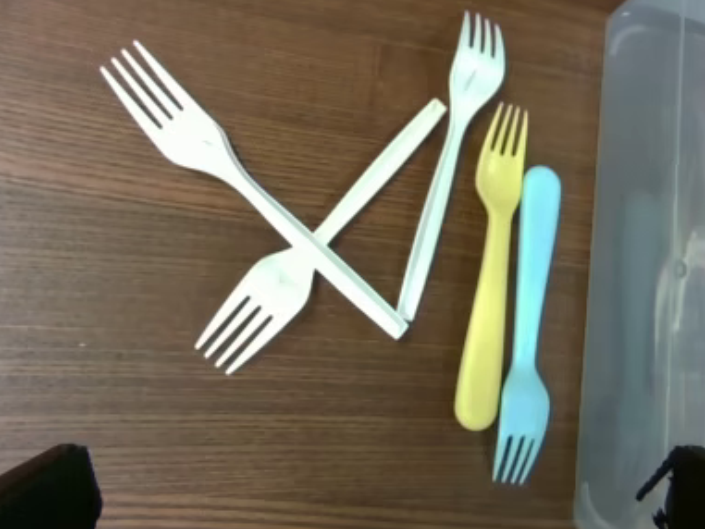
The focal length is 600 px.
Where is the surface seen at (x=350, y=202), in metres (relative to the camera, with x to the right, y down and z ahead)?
(-0.001, -0.029, 0.281)

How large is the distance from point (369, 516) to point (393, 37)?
0.230 m

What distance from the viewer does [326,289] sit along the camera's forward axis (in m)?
0.275

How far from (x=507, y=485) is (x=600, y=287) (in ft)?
0.366

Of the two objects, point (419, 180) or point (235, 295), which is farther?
point (419, 180)

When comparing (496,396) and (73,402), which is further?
(496,396)

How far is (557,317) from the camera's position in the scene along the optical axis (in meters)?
0.301

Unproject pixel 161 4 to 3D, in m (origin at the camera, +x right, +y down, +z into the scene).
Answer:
(-0.087, -0.119, 0.277)

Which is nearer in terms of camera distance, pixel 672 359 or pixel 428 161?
pixel 672 359

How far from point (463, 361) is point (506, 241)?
6.3 cm

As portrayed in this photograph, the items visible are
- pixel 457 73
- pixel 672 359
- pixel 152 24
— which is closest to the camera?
pixel 672 359

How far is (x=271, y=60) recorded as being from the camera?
0.937 feet

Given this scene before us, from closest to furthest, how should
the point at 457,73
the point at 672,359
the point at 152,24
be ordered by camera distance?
1. the point at 672,359
2. the point at 152,24
3. the point at 457,73

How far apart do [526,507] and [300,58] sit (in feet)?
0.790

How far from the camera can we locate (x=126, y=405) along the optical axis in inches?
9.80

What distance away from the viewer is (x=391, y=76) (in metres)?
0.299

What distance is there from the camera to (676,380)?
0.238 metres

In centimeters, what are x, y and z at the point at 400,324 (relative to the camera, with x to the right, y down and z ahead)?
(2.2, 2.7, 27.5)

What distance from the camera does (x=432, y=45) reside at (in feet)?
1.008

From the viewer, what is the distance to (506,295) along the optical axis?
0.296m

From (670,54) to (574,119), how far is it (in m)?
0.059

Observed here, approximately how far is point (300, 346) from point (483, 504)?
0.113 m

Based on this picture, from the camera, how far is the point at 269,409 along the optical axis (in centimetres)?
26.2
